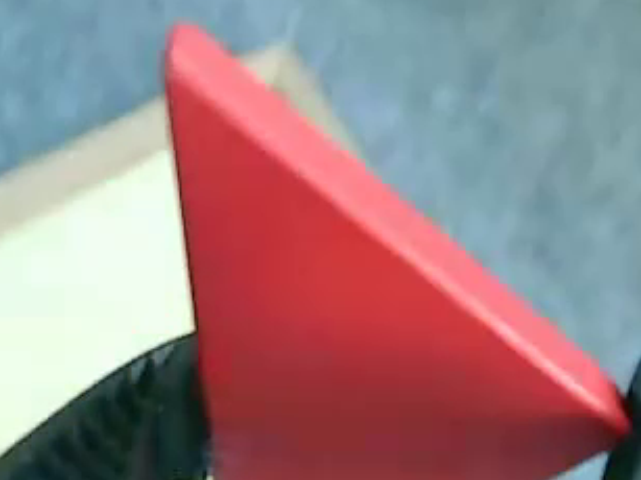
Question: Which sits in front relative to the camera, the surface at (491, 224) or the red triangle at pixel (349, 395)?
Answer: The red triangle at pixel (349, 395) is nearer the lens.

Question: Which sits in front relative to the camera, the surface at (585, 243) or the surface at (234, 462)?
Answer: The surface at (234, 462) is nearer the lens.

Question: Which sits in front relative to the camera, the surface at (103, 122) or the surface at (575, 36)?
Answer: The surface at (103, 122) is nearer the lens.

